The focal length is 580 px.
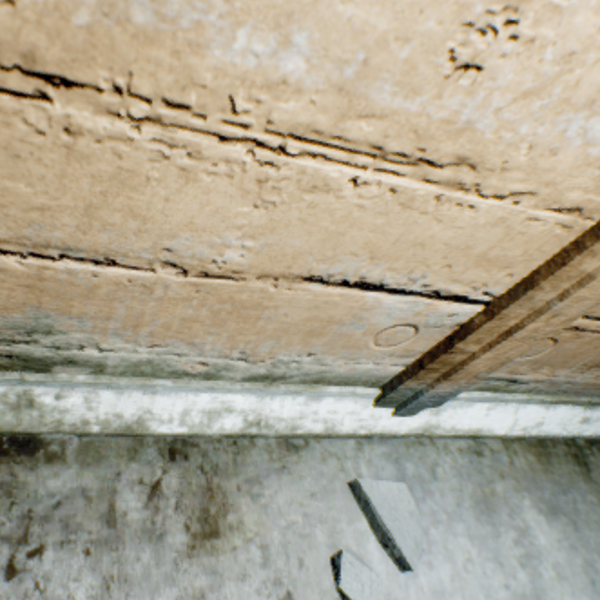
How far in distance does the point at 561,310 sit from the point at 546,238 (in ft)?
0.84

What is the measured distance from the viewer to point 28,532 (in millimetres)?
1243

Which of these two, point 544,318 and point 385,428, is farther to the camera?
point 385,428

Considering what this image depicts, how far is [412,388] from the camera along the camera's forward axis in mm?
1787

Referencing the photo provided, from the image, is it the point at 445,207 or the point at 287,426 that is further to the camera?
the point at 287,426

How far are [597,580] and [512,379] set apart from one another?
728mm

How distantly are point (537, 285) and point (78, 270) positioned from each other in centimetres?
101

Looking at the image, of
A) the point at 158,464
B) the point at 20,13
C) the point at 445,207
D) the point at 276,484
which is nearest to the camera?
the point at 20,13

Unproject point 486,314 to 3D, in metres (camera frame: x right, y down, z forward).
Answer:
(0.44, 0.04, 1.52)

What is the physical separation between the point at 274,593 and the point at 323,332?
2.25 feet

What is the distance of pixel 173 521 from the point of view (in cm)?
143

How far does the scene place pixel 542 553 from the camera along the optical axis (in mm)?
2000

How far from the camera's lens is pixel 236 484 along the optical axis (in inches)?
62.4

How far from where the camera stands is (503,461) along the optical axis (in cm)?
216

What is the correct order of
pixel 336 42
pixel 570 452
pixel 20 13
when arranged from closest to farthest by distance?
pixel 20 13 → pixel 336 42 → pixel 570 452

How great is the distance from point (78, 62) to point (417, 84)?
0.48 metres

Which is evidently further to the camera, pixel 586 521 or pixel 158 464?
pixel 586 521

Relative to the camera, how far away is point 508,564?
190cm

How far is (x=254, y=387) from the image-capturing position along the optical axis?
160 cm

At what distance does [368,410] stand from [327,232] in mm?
877

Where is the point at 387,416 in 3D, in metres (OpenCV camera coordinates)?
(0.26, 0.37, 1.89)

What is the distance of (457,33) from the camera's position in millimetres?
836

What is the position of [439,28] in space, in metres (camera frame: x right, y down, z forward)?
(0.17, -0.35, 0.82)
